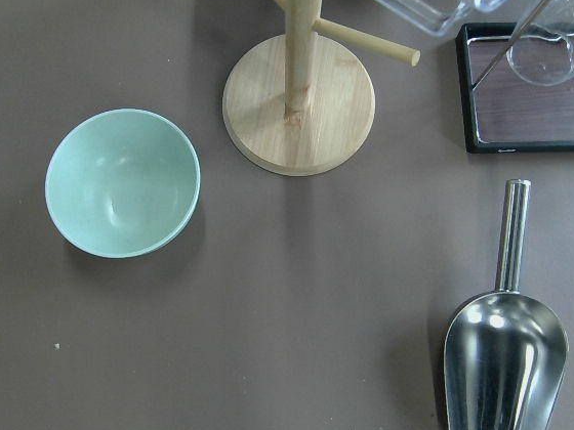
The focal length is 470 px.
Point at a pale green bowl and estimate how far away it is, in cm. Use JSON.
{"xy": [122, 174], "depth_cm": 45.4}
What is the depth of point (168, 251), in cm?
45.1
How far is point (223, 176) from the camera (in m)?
0.47
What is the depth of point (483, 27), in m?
0.47
